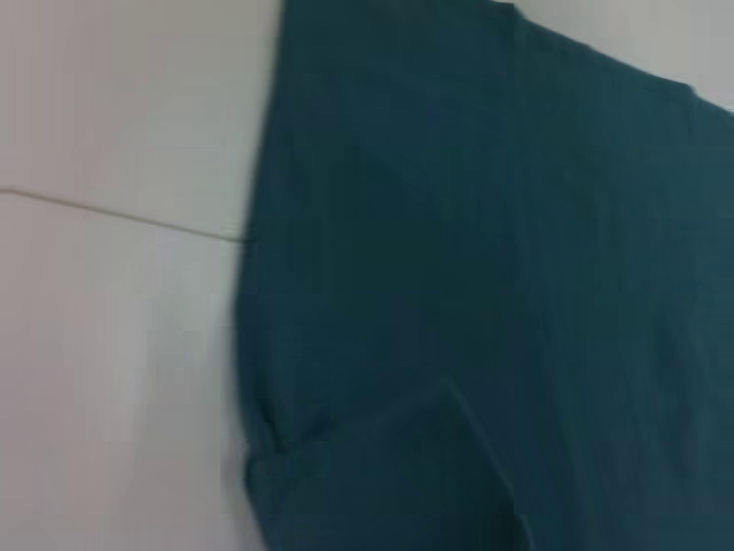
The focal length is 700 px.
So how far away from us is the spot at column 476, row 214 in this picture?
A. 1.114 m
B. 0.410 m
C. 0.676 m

B.

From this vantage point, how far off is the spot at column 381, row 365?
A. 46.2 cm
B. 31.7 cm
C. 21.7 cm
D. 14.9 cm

B.

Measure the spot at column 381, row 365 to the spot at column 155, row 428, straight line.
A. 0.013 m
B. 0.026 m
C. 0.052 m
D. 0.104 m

D.

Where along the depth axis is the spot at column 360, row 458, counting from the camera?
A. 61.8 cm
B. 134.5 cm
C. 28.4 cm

C.

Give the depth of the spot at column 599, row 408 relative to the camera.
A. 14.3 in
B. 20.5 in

A.

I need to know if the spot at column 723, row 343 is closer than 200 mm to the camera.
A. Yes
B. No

B.

